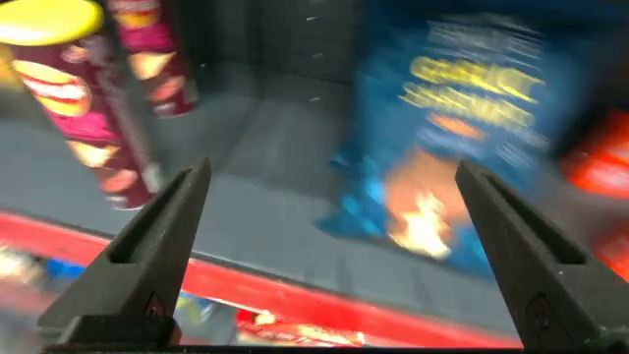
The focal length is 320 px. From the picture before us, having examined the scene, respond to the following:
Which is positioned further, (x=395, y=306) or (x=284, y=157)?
(x=284, y=157)

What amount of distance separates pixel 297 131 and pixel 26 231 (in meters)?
0.347

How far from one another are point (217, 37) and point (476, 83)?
360 millimetres

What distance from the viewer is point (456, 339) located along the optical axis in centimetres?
30.3

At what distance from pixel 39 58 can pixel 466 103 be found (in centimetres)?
34.3

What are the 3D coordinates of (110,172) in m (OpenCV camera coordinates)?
(-0.209, -0.002, 0.331)

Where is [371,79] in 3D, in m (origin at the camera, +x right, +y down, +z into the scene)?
(0.055, -0.091, 0.308)

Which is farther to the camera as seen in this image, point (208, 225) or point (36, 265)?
point (36, 265)

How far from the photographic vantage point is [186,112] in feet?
1.596

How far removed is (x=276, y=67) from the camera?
0.489 meters

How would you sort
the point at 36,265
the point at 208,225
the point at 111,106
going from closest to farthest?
the point at 111,106, the point at 208,225, the point at 36,265

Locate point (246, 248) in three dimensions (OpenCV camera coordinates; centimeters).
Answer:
(-7.3, 8.0, 35.0)

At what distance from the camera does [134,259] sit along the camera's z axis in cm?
7.9

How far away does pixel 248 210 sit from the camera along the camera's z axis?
38.2 cm

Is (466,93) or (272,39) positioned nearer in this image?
(466,93)

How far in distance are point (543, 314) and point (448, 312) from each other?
267mm

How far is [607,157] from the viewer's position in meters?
0.392

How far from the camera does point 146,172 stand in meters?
0.355

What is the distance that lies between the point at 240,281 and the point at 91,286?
0.280 m

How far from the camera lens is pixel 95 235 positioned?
1.157 feet

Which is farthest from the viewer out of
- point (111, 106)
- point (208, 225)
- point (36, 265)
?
point (36, 265)

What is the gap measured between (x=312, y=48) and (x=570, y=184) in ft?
1.298

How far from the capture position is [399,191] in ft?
0.981
